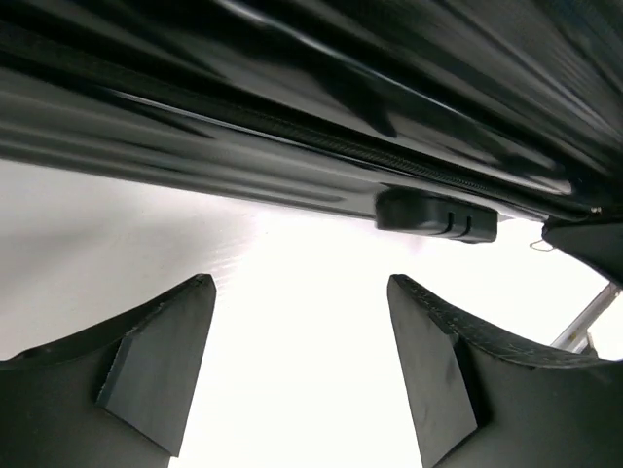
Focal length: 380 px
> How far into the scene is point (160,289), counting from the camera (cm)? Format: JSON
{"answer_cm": 17.4}
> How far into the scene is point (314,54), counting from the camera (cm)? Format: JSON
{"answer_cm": 8.4}
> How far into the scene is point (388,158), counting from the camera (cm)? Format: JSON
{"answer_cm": 12.7}
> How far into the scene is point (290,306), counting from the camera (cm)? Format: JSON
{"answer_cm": 21.2}
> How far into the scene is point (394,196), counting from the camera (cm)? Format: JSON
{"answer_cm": 16.9}
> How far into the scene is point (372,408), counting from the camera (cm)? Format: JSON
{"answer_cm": 24.0}
